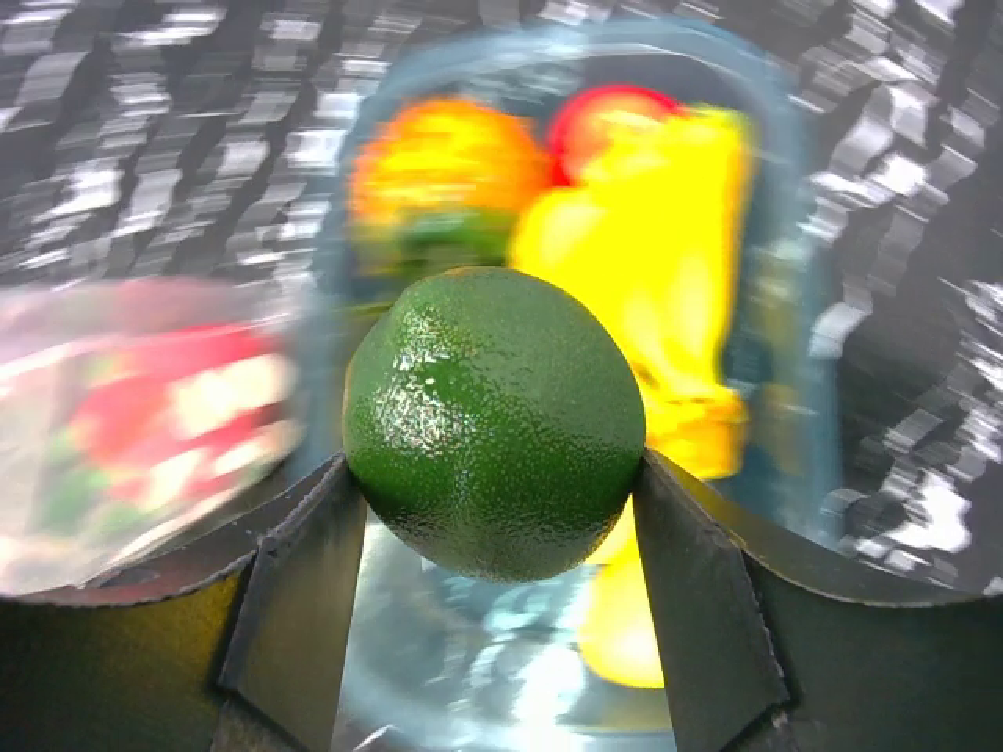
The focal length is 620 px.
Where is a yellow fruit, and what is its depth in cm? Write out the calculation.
Location: (618, 646)
Endpoints: (603, 571), (625, 685)
Apparent size = sqrt((625 - 603)^2 + (685 - 571)^2) = 116 px
Real size ≈ 5.5 cm
Distance from the camera = focal length * real size / apparent size = 620 * 5.5 / 116 = 29.4 cm
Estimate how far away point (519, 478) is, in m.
0.118
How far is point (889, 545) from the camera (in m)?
0.330
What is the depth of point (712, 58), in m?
0.382
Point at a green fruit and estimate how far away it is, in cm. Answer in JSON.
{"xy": [492, 422], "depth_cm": 11.6}
